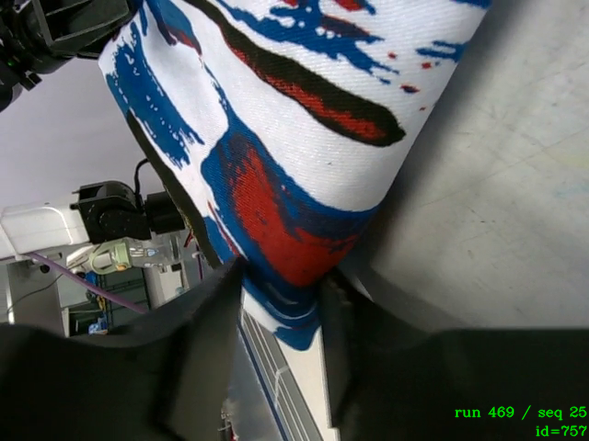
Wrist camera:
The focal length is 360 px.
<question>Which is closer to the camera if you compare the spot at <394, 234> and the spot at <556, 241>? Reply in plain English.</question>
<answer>It's the spot at <556, 241>.</answer>
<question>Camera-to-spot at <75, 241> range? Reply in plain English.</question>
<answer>The camera is 467 millimetres from the spot at <75, 241>.</answer>
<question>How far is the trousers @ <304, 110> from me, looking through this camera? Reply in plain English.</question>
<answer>That's 90 millimetres.</answer>
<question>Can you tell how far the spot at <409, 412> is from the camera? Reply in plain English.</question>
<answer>About 40 millimetres.</answer>
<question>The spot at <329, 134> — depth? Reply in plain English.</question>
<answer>It's about 87 millimetres away.</answer>
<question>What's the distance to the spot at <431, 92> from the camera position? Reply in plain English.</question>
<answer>78 millimetres.</answer>
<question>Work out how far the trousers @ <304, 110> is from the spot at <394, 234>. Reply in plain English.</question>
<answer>It's about 53 millimetres.</answer>
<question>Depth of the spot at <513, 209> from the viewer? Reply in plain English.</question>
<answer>Close to 79 millimetres.</answer>
